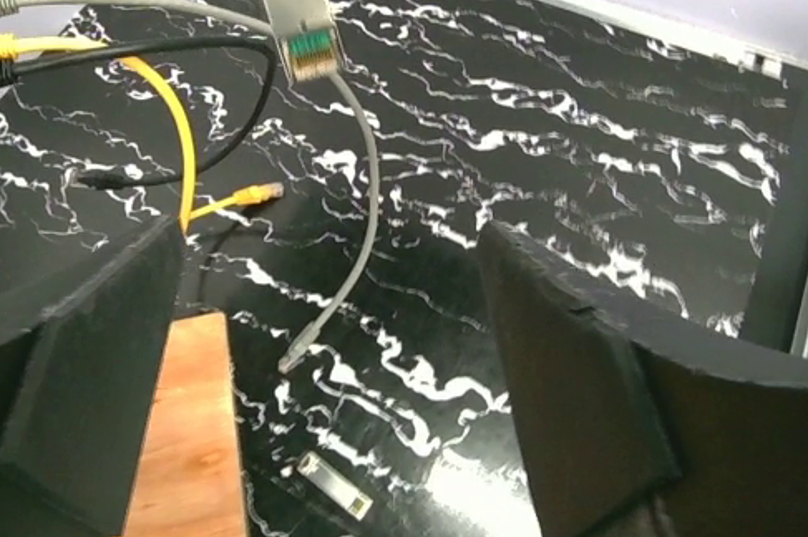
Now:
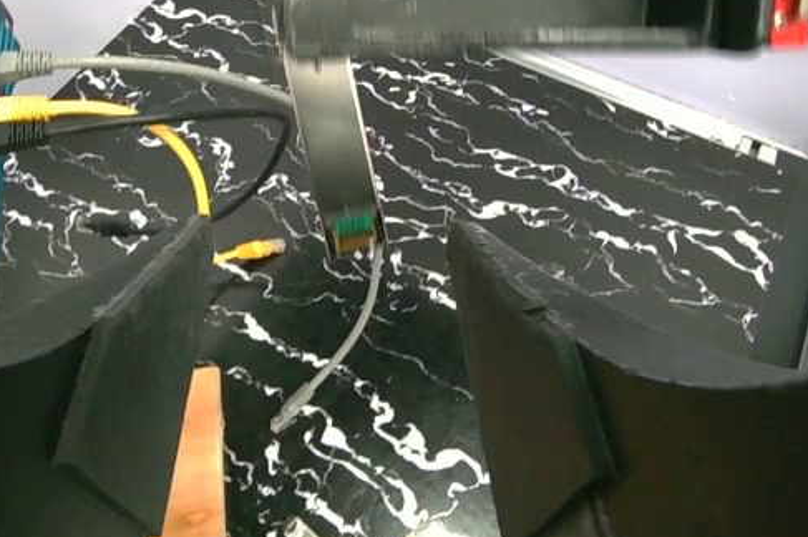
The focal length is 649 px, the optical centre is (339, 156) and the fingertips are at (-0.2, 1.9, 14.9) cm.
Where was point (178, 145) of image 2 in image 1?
[167, 93]
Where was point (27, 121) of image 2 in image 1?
out of view
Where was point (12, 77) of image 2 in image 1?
out of view
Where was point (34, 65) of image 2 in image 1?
out of view
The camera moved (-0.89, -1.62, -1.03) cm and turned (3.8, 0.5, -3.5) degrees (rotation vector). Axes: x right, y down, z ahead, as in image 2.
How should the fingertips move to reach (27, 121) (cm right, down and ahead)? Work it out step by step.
Match in image 1: out of view, so can't triangulate
Estimated depth ≈ 29.0 cm
Right of the camera ≈ -14.1 cm
Down from the camera ≈ -1.6 cm
Offset = (right, down, depth) - fingertips = (-14.1, -1.6, 29.0) - (-0.2, 1.9, 14.9) = (-13.9, -3.5, 14.1) cm
Between the fingers? no
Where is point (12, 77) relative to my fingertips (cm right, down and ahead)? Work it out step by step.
Match in image 1: out of view, so can't triangulate
Estimated depth ≈ 30.9 cm
Right of the camera = (x - centre x) * depth / focal length = (12 - 339) * 30.9 / 649 = -15.6 cm
Down from the camera = (y - centre y) * depth / focal length = (77 - 156) * 30.9 / 649 = -3.8 cm
Offset = (right, down, depth) - fingertips = (-15.6, -3.8, 30.9) - (-0.2, 1.9, 14.9) = (-15.4, -5.7, 16.0) cm
Between the fingers? no
